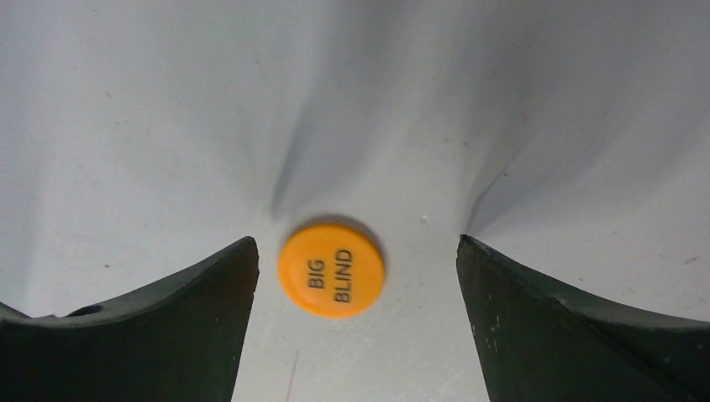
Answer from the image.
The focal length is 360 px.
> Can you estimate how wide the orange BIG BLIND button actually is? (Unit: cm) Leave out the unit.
4.8
